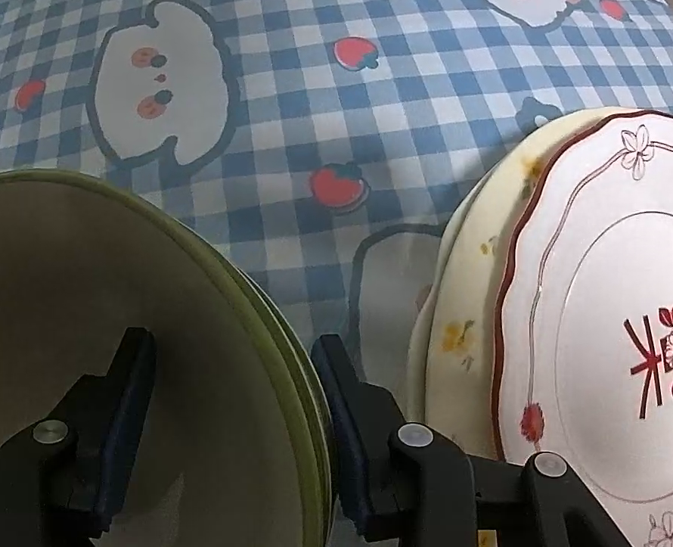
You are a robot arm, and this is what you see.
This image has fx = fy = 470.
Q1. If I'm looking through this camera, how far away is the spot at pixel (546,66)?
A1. Looks like 21.6 centimeters.

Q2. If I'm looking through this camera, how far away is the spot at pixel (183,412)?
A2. Looks like 11.4 centimeters.

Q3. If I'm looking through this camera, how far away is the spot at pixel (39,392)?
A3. Looks like 11.3 centimeters.

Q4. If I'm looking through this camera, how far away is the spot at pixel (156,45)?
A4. Looks like 21.6 centimeters.

